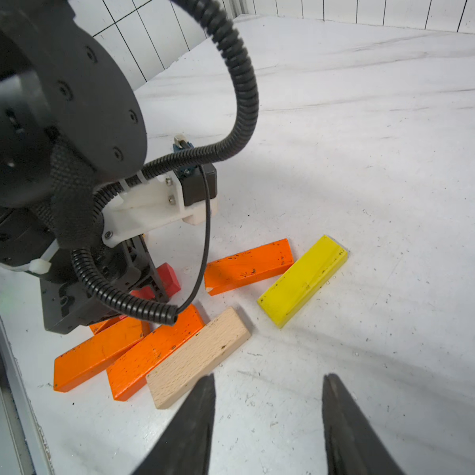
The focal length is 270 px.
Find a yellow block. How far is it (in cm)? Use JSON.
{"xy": [324, 258], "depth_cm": 24.6}
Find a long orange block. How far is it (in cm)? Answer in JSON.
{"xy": [261, 263], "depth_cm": 25.9}
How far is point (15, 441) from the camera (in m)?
0.234
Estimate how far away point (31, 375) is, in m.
0.264
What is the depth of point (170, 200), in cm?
19.1
